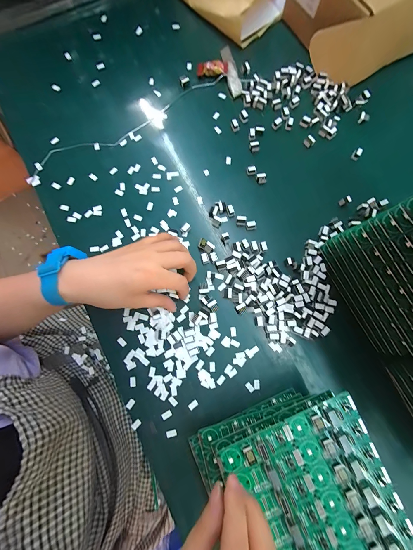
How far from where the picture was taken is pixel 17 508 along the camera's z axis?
0.622 ft

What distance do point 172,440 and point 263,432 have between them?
11.8cm

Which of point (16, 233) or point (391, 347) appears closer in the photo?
point (391, 347)

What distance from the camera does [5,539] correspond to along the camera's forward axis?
0.176 metres

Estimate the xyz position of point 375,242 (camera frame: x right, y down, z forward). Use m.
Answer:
(0.163, -0.032, 0.226)

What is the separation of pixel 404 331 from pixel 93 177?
1.409ft

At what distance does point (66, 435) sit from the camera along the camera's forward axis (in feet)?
0.771

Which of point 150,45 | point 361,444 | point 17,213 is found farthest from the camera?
point 17,213

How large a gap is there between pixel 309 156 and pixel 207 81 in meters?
0.203

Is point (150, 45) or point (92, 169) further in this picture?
point (150, 45)

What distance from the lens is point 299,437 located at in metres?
0.219

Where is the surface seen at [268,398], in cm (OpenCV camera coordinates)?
(7.5, 14.8, 28.6)

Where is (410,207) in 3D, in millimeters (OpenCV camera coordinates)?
(154, -52, 177)

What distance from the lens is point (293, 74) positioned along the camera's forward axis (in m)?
0.365

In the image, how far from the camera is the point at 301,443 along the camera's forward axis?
0.715 feet

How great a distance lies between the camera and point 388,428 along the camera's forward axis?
0.284 m

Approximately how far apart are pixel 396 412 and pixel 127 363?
33.3cm

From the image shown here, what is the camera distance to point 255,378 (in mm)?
293

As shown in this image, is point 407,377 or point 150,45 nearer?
point 407,377

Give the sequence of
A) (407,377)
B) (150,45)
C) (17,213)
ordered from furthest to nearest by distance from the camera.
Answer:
(17,213) > (150,45) > (407,377)

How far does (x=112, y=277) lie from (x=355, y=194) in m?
0.376

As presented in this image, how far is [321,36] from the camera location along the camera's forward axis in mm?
312

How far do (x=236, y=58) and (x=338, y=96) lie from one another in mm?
172
